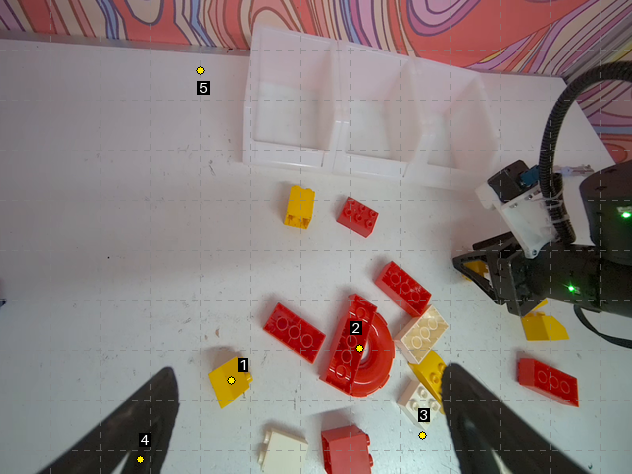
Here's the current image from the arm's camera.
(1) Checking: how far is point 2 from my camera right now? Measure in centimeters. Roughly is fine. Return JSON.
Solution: {"result_cm": 30}
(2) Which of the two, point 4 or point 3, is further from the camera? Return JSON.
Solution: {"result": "point 3"}
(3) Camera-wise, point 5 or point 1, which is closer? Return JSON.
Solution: {"result": "point 1"}
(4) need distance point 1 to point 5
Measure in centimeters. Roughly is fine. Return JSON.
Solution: {"result_cm": 42}
